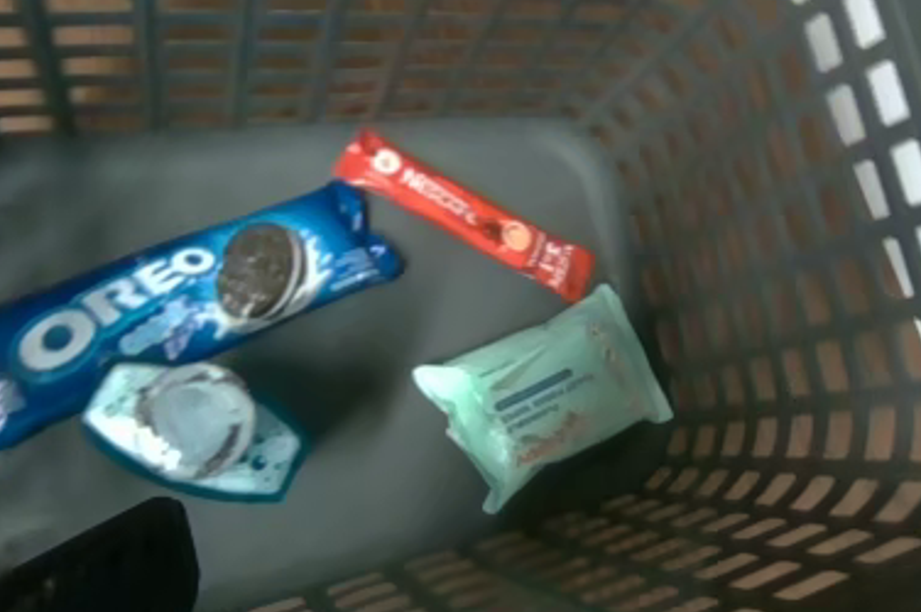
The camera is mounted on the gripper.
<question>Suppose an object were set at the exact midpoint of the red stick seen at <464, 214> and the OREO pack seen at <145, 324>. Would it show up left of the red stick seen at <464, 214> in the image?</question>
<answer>yes</answer>
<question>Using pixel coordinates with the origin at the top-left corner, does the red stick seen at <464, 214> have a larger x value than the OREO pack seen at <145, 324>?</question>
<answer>yes</answer>
